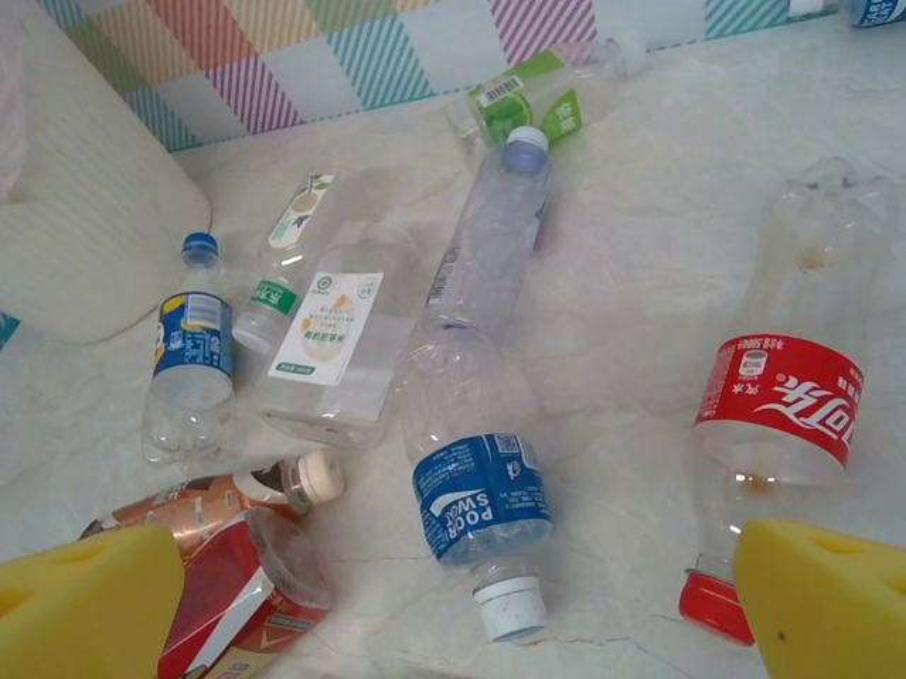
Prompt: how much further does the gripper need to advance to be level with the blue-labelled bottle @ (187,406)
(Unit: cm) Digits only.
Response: 26

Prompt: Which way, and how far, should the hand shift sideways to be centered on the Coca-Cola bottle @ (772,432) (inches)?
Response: 5 to the right

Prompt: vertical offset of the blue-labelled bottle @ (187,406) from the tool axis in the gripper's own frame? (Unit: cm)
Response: 14 down

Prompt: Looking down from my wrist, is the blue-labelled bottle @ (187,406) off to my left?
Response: yes

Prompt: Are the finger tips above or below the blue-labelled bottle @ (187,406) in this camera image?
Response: below

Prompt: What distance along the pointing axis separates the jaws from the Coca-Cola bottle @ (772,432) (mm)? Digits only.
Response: 122

